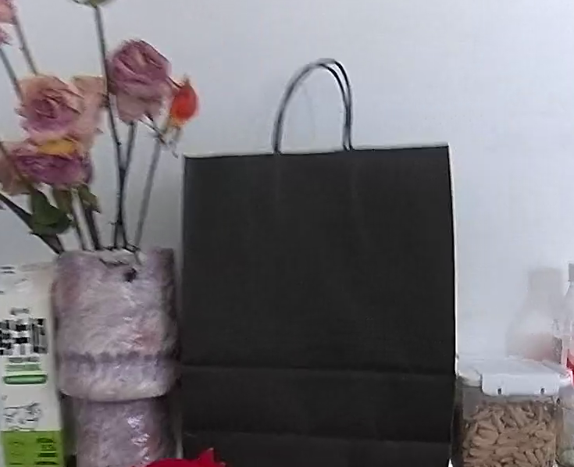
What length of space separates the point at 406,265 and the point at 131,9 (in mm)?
444

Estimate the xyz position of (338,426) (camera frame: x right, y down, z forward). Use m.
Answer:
(0.050, 0.172, 0.507)

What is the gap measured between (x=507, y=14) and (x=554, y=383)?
0.407 m

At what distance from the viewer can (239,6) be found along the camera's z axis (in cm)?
64.6

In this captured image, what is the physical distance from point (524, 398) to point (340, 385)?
0.575 feet

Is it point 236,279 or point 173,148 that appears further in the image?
point 173,148

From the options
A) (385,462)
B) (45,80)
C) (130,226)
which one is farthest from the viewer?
(130,226)

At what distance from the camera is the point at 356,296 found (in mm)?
516

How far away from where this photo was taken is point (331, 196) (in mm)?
533

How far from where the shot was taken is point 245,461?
512 millimetres

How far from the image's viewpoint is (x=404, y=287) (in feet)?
1.654

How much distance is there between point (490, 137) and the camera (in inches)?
24.01

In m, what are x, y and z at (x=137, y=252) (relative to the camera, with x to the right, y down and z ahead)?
(-0.140, 0.017, 0.538)

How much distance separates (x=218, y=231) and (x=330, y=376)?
169 mm

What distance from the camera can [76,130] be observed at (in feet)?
1.544

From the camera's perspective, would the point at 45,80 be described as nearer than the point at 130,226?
Yes

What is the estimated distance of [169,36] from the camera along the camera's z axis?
0.655 m

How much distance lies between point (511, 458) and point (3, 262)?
0.627m

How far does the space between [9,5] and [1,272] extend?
312mm

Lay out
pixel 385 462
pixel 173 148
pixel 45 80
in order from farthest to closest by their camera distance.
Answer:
pixel 173 148 → pixel 385 462 → pixel 45 80

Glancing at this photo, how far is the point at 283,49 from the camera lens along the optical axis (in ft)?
2.097

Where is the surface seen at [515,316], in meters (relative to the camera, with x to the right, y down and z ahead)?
(0.253, 0.078, 0.602)

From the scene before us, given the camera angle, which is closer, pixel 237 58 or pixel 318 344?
pixel 318 344
